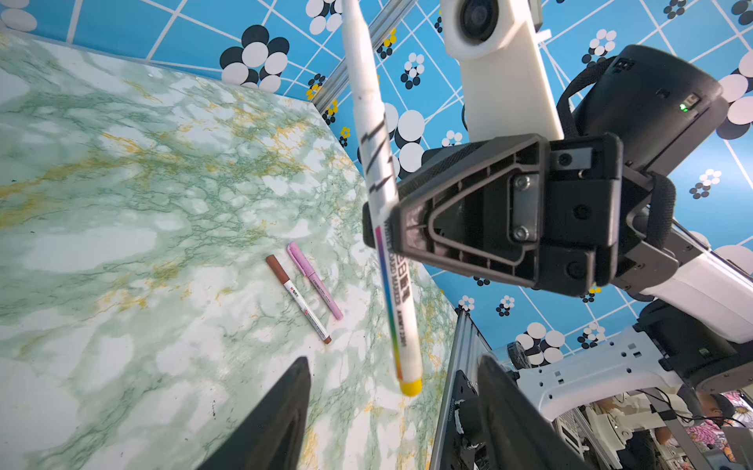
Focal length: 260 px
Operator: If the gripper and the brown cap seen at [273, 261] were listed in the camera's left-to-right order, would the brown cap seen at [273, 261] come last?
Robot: no
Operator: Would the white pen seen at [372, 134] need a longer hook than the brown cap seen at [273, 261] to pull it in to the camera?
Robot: no
